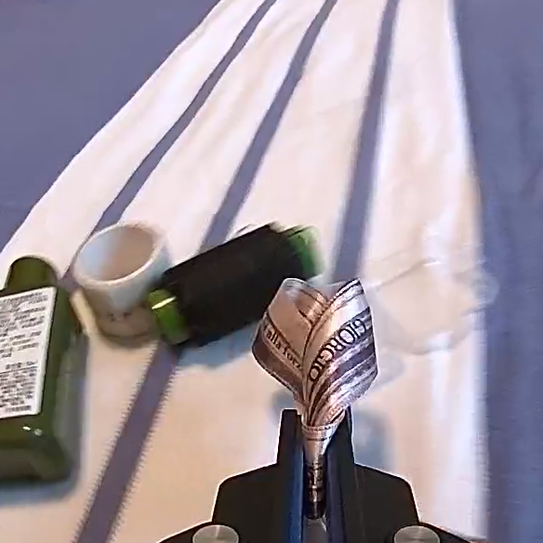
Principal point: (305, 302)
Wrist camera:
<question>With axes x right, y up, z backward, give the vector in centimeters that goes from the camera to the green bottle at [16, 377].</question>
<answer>(-8.4, -2.5, -14.9)</answer>
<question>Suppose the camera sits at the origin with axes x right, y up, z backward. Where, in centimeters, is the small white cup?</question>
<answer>(-6.2, 1.0, -18.8)</answer>
